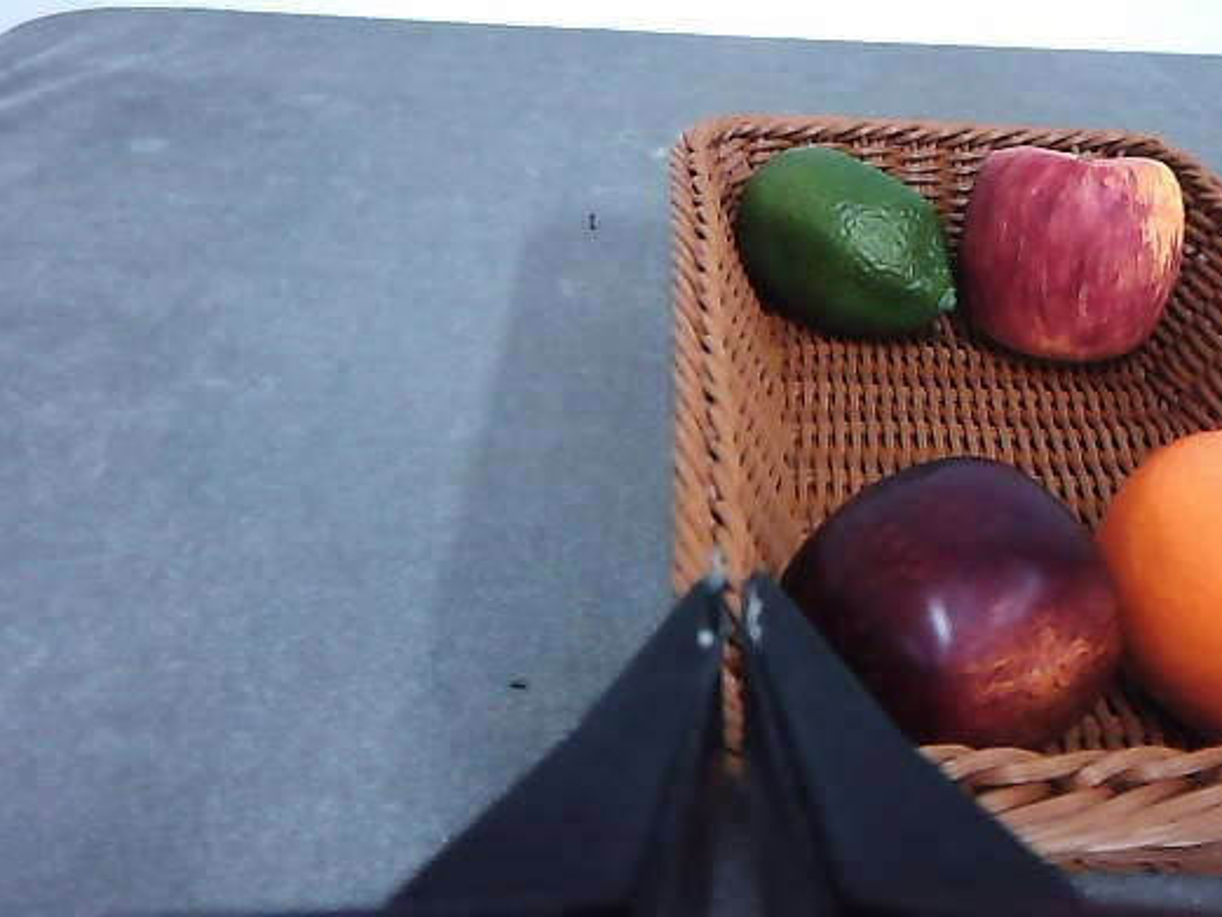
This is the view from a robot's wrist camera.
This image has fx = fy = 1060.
- distant one of the lime at (843, 238), the dark red plum-like fruit at (965, 596): the lime
- the lime at (843, 238) major axis length: 3.3 in
- camera-to-red-yellow apple at (1070, 252) distance: 13.0 in
- estimated width of the lime at (843, 238): 2.3 in
